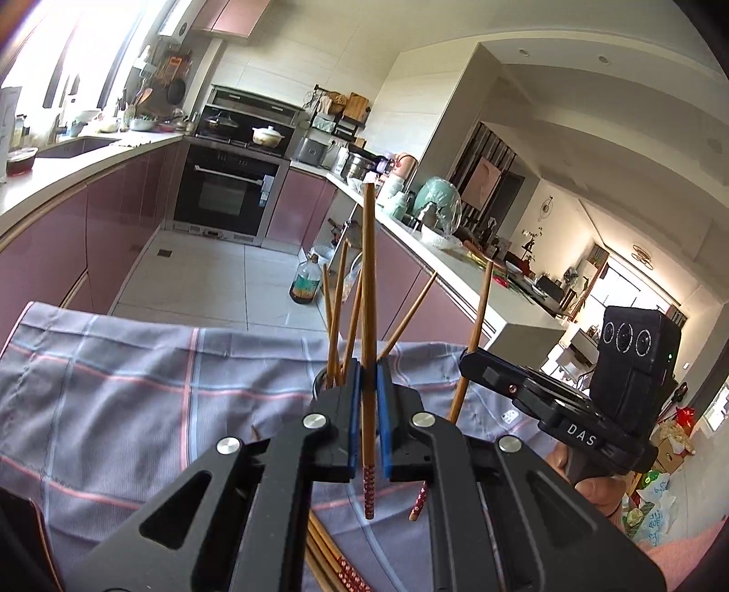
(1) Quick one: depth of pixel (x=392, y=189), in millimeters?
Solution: 1700
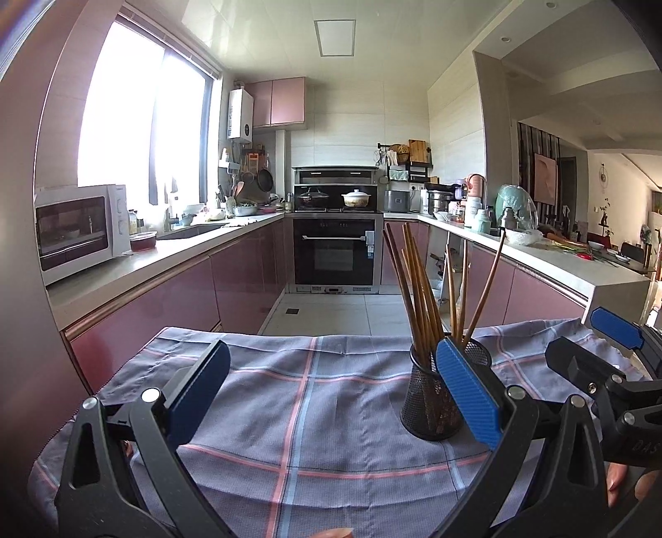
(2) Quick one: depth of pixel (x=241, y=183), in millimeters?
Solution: 2107
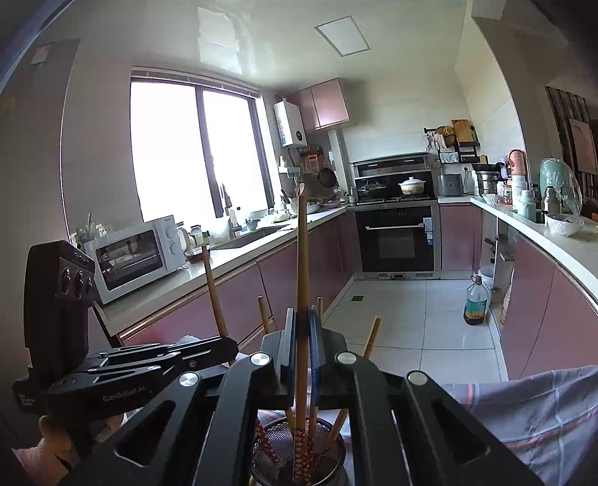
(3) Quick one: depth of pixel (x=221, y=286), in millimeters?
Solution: 897
